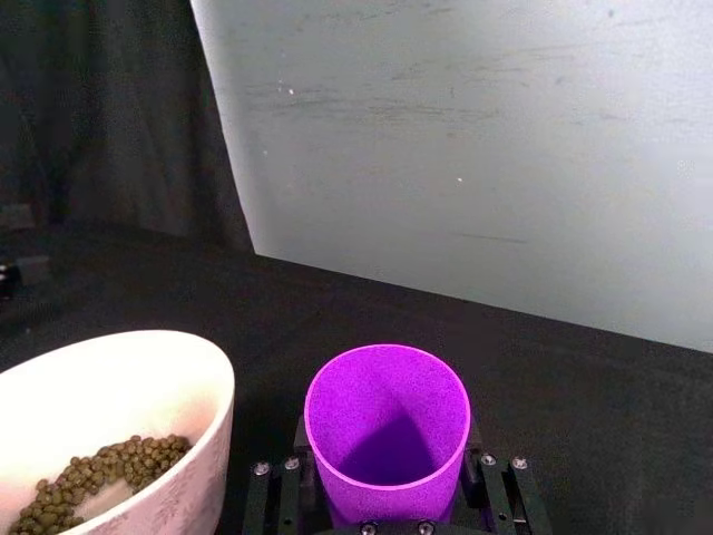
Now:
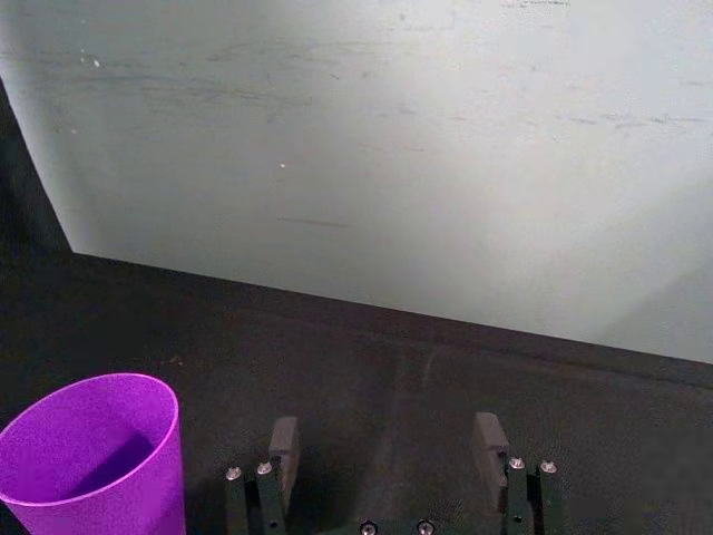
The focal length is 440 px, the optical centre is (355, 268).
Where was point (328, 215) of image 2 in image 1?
[505, 230]
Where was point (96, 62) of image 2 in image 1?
[290, 91]
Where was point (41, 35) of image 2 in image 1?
[249, 72]
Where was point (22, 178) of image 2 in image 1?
[226, 194]
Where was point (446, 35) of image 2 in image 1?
[667, 25]
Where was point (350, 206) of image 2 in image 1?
[531, 221]
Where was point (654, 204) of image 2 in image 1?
out of view
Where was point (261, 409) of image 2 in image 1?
[480, 426]
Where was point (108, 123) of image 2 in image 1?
[296, 144]
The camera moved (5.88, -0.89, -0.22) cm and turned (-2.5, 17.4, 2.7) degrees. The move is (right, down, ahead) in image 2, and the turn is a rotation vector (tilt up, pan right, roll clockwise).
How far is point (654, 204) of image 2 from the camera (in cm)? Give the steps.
Same point in image 1: out of view, so can't triangulate
Depth by eye: about 56.6 cm
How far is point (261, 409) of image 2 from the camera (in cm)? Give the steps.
Same point in image 1: (480, 426)
Lens distortion: small
Corrected for the turn = (480, 426) rotated by (2.5, -17.4, -2.7) degrees = (349, 396)
Shift in x = 349 - 261 = 88 px
Pixels from centre = 349 - 355 = -6 px
Depth = (focal length * move right - pixels from centre * move ahead) / shift = (440 * 5.88 - (-6) * (-0.22)) / 88 = (2587.2 - 1.32) / 88 = 2585.88 / 88 = 29.4 cm
